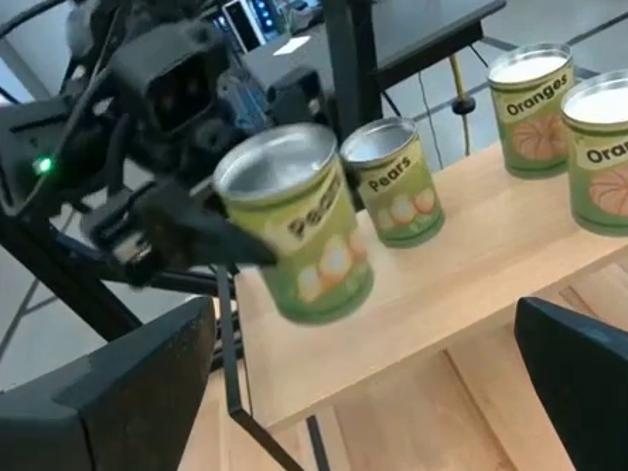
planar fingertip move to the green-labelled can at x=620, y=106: Right by 18cm, then up by 3cm.
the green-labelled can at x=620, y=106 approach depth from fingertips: 21cm.
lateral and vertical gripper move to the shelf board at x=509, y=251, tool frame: Right by 14cm, then down by 9cm.
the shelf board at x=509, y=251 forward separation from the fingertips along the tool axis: 25cm.
